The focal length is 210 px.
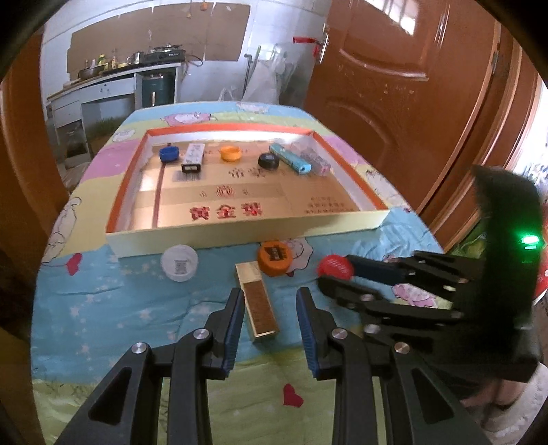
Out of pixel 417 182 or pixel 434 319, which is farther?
pixel 417 182

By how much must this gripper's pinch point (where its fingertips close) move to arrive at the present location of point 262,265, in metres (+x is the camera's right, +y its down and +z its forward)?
(-0.008, -0.013, 0.043)

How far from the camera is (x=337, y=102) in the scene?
2.450ft

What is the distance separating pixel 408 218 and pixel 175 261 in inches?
13.24

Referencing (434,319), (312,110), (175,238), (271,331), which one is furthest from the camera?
(312,110)

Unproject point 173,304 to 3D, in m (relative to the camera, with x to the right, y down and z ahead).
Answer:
(-0.075, 0.049, 0.143)

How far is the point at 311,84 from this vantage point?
0.868 metres

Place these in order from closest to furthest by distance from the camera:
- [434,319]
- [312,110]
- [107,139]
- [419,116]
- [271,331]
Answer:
1. [434,319]
2. [271,331]
3. [419,116]
4. [312,110]
5. [107,139]

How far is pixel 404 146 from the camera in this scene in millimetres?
520

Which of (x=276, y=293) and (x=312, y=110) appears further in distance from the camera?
(x=312, y=110)

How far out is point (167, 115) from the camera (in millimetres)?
401

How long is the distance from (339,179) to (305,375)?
27.3 centimetres

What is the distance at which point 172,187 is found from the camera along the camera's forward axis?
220mm

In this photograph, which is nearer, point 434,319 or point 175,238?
point 434,319

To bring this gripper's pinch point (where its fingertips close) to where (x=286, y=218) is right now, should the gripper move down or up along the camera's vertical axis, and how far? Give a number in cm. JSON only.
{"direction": "up", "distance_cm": 5.3}

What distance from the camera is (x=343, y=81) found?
2.200 feet

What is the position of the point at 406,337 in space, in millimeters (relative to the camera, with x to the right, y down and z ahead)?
(71, 52, 86)

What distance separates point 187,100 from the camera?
153.0cm

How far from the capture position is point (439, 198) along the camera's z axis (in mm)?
478

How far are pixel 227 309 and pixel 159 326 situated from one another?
2.95 inches

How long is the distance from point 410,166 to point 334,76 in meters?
0.564

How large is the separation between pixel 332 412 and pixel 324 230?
171mm

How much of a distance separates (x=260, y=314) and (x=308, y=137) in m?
0.339

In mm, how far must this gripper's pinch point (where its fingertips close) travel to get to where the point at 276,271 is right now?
42

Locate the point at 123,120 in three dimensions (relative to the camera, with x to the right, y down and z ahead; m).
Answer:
(-1.290, -1.035, 1.266)

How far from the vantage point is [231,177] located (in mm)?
250

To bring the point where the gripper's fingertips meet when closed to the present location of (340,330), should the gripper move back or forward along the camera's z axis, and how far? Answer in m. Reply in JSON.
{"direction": "back", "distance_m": 0.051}
